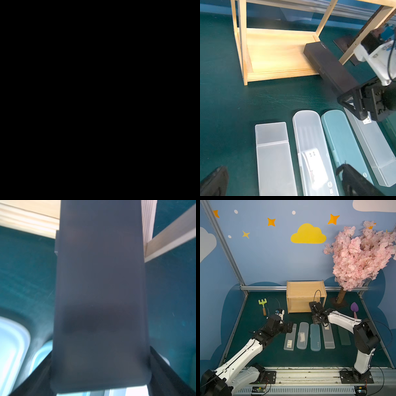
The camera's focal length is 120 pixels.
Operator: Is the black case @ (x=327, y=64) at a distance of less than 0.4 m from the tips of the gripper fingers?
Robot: Yes.
